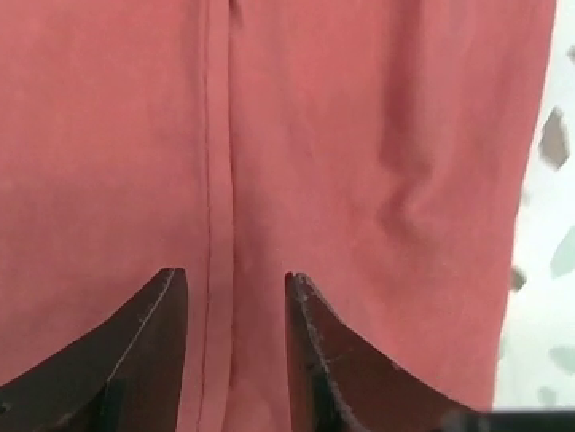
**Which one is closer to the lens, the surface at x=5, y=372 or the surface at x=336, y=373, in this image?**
the surface at x=336, y=373

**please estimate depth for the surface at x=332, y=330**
approximately 0.104 metres

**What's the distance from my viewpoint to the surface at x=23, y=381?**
approximately 0.083 metres

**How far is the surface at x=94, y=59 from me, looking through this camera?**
approximately 0.177 metres

